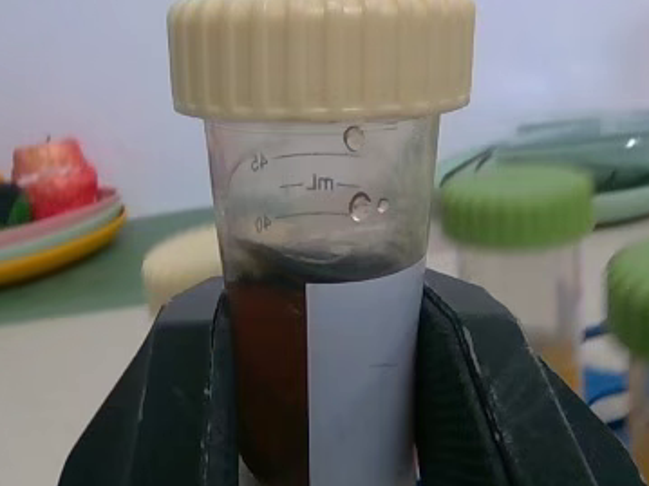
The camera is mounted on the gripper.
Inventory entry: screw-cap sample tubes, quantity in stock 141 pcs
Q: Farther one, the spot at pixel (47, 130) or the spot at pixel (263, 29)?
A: The spot at pixel (47, 130)
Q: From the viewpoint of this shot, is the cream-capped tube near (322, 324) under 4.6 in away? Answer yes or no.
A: Yes
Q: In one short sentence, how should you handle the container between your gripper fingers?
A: Keep it upright and grip it gently so the liquid inside doesn't spill.
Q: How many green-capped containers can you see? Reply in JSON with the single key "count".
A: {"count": 2}
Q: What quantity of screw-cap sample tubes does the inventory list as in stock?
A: 141 pcs
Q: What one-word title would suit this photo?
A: Grasped
